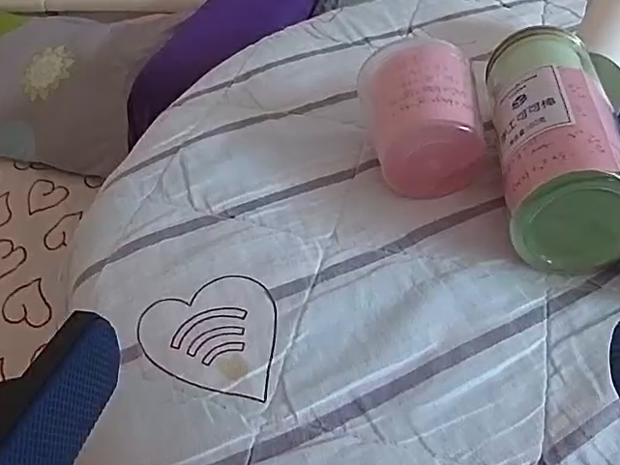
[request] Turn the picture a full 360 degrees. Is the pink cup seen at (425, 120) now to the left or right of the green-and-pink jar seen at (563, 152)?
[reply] left
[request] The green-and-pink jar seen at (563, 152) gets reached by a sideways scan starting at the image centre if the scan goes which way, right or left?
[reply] right
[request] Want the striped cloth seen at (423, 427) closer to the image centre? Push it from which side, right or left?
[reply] right
